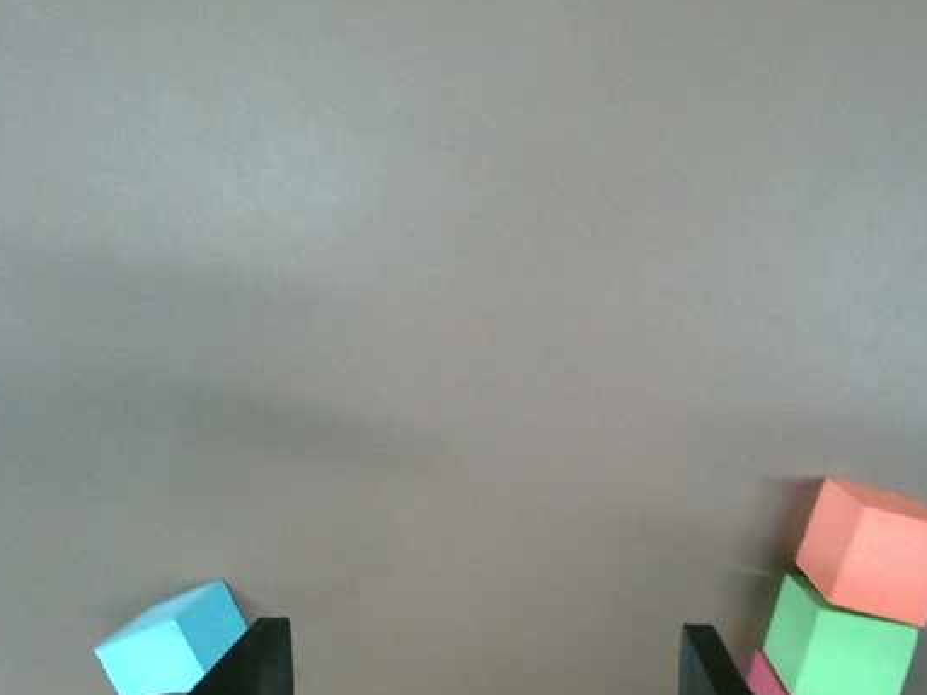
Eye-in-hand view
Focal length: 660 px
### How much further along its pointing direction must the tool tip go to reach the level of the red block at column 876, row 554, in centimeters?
Approx. 20 cm.

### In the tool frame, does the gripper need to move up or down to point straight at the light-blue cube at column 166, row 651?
It's down in the gripper's frame.

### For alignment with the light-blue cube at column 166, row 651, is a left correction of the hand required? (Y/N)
Y

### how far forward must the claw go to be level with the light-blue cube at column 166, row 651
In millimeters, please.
Approx. 242 mm.

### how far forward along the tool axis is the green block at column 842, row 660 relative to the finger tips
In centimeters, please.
Estimated 21 cm.

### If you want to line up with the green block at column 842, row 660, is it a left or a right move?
I'm going with right.

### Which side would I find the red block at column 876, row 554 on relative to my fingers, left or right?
The red block at column 876, row 554? right.

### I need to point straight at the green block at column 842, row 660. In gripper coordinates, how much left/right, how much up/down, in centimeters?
It's 19 cm right and 10 cm down in the gripper's frame.

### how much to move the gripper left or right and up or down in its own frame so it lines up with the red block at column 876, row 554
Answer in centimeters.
The in-plane displacement from the gripper axis to the red block at column 876, row 554 amounts to 21 cm right and 4 cm down.

